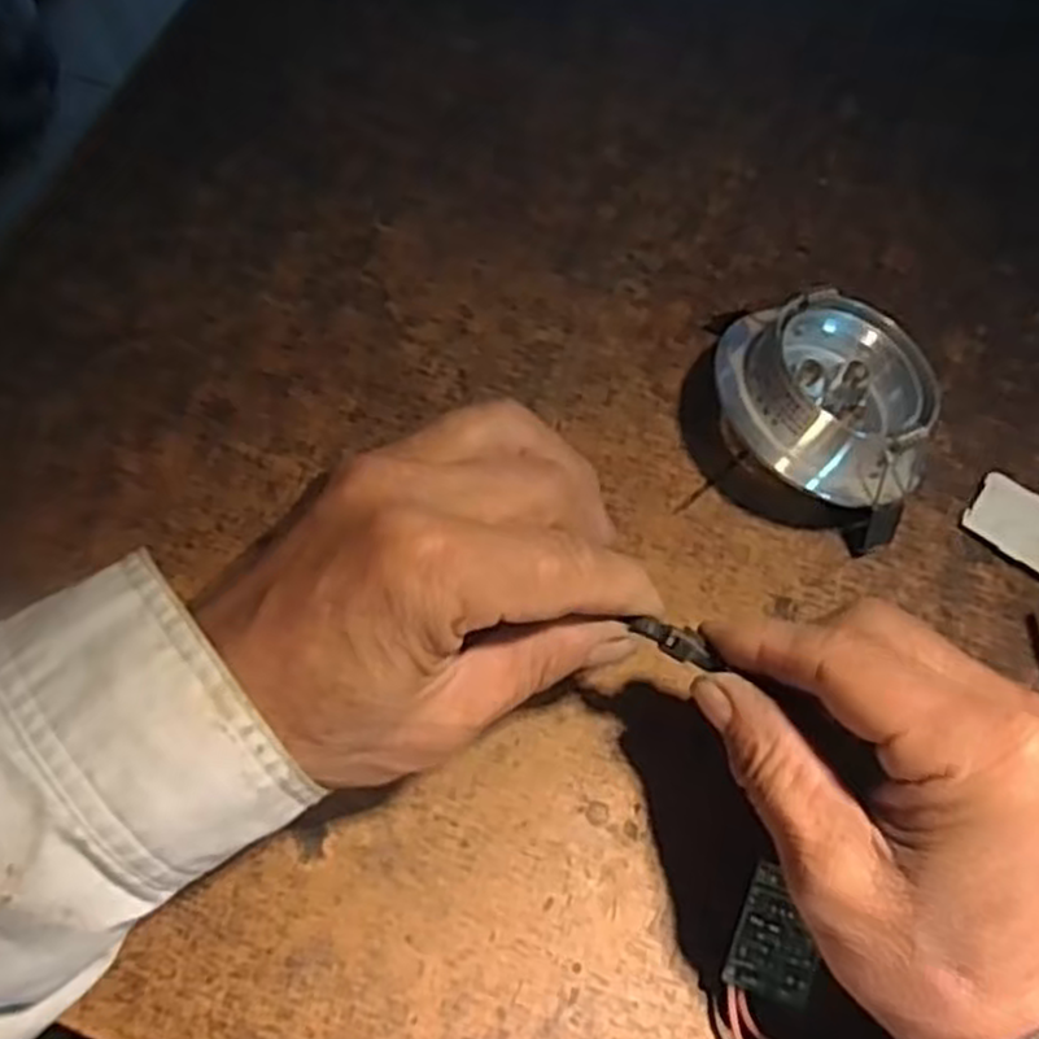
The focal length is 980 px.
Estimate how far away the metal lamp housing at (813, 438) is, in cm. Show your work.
Endpoints: (854, 298), (854, 553)
Real size: about 8.9 cm
Size in pixels = 553 - 298 = 255 px
Distance from the camera = focal length * real size / size in pixels = 980 * 8.9 / 255 = 34.2 cm
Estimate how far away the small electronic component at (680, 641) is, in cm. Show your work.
Endpoints: (623, 621), (724, 664)
Real size: about 3.1 cm
Size in pixels = sqrt((724 - 623)^2 + (664 - 621)^2) = 110 px
Distance from the camera = focal length * real size / size in pixels = 980 * 3.1 / 110 = 27.6 cm
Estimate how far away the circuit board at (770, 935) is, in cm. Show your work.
Endpoints: (777, 866), (737, 990)
Real size: about 3.7 cm
Size in pixels = sqrt((777 - 737)^2 + (990 - 866)^2) = 130 px
Distance from the camera = focal length * real size / size in pixels = 980 * 3.7 / 130 = 27.9 cm
